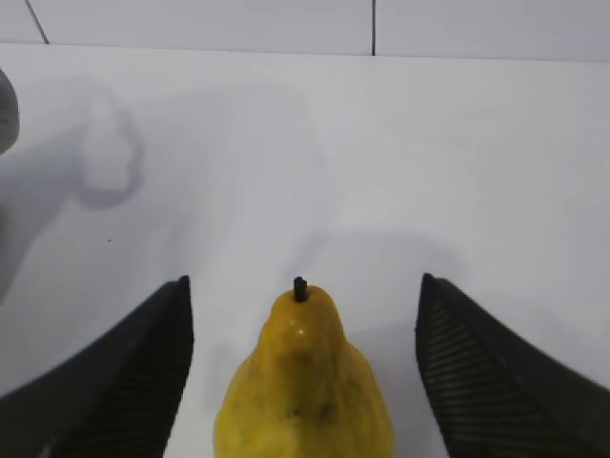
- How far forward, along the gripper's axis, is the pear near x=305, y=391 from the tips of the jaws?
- 1.2 centimeters in the pointing direction.
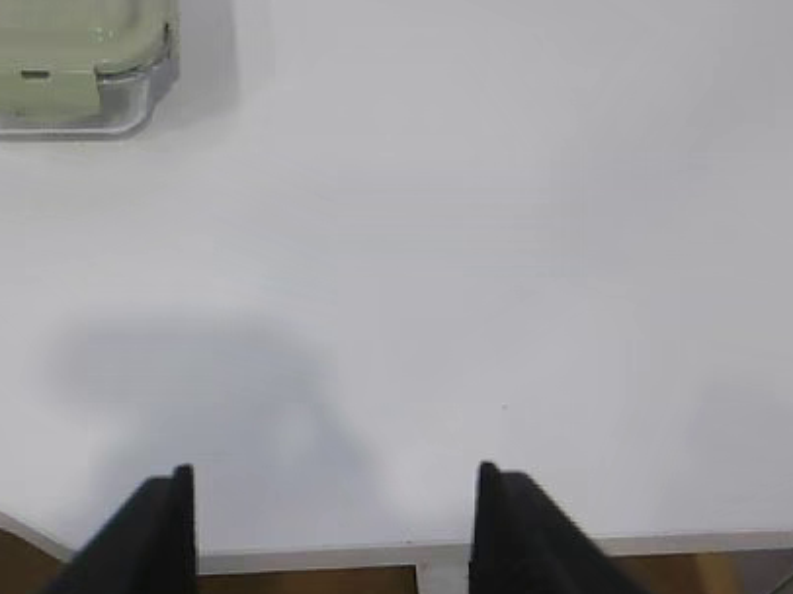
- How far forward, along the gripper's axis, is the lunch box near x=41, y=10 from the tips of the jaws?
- 30.8 centimeters in the pointing direction.
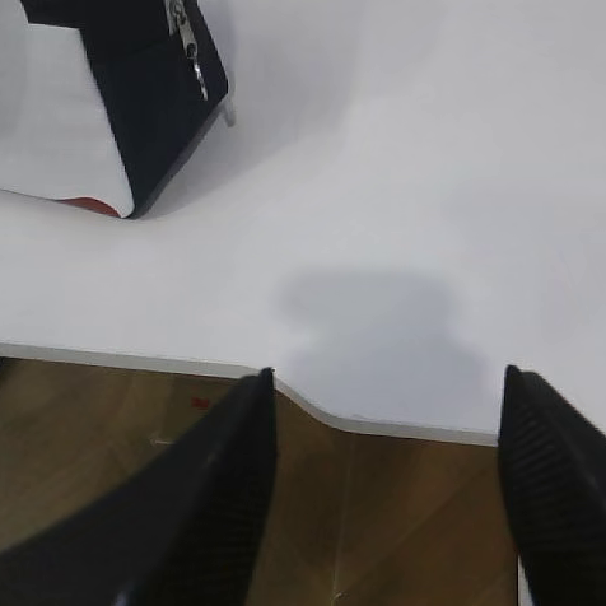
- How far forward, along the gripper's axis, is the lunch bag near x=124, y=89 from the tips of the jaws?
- 25.8 centimeters in the pointing direction.
